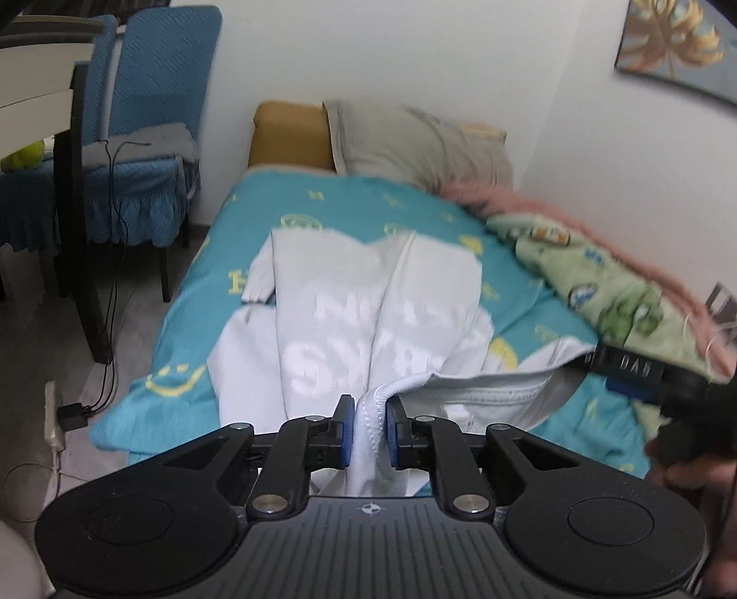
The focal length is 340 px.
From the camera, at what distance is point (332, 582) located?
4.1cm

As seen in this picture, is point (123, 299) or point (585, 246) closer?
point (585, 246)

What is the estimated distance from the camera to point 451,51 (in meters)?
0.934

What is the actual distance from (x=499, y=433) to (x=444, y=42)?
1.331m

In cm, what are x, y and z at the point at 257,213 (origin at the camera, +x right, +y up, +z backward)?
(-21.2, 20.0, -59.3)

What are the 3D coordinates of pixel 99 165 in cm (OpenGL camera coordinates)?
(-66.0, 37.7, -57.0)

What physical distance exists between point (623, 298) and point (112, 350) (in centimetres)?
118.1

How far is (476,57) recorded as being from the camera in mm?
957

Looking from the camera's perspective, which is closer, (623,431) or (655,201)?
(623,431)

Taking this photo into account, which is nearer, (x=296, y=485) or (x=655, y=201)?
(x=296, y=485)

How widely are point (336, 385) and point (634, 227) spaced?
1063 mm

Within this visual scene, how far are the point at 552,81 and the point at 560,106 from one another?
0.125 m

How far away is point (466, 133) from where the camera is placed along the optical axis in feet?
3.391

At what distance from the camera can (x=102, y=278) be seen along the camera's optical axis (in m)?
0.832

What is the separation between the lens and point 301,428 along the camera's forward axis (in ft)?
0.311

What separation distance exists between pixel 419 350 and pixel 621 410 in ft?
1.239

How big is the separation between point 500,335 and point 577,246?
459 millimetres

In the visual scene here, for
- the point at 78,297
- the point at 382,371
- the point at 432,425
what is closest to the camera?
the point at 432,425

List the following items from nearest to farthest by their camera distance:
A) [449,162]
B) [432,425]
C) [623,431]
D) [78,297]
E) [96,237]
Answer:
[432,425] → [623,431] → [78,297] → [96,237] → [449,162]

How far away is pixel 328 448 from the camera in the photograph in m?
0.095

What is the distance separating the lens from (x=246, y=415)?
24.4cm

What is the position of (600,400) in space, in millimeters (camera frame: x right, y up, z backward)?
(355, -123, -436)

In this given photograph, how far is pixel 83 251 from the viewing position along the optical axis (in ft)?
1.633
